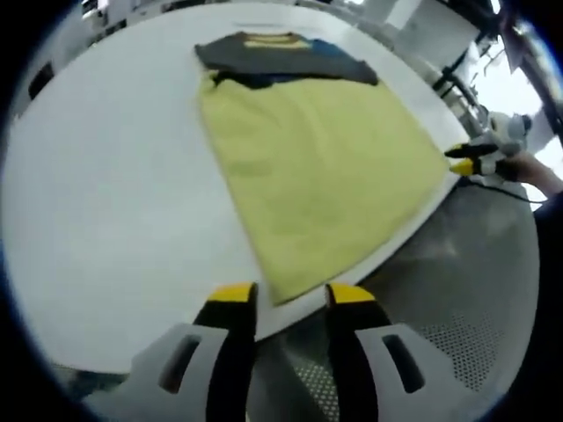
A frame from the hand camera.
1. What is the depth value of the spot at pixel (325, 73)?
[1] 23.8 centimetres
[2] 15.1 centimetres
[1]
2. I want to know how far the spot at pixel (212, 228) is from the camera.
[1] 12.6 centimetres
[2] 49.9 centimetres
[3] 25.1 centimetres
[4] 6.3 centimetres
[1]
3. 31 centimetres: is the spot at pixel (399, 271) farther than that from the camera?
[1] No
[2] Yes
[1]
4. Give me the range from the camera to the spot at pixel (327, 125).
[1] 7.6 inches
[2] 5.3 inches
[1]
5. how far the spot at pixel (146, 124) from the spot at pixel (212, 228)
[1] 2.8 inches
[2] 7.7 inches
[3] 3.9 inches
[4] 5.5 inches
[4]
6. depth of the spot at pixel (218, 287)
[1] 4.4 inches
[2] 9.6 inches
[1]
